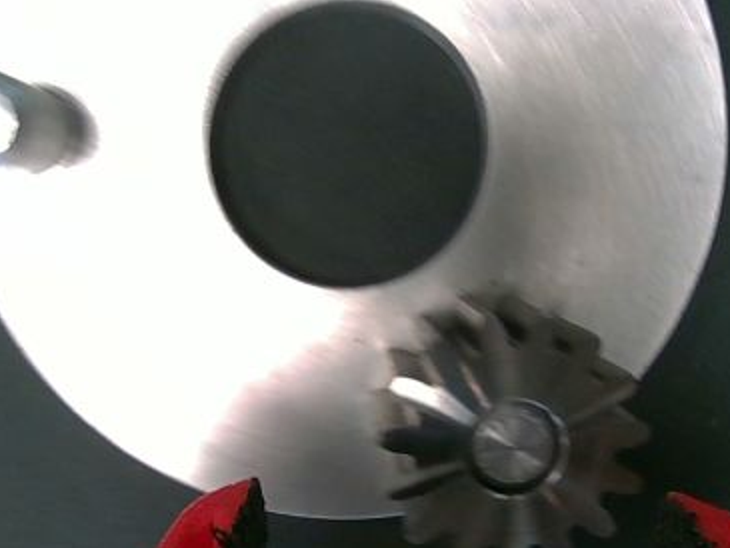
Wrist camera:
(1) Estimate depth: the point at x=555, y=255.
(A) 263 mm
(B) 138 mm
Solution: (B)
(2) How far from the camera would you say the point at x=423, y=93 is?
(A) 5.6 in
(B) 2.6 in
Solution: (A)
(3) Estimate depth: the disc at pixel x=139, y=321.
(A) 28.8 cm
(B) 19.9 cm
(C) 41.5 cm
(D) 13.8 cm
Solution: (D)
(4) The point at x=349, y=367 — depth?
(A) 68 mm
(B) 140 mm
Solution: (B)
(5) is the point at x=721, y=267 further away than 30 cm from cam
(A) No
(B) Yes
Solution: (A)
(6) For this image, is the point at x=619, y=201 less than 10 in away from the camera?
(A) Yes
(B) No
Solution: (A)
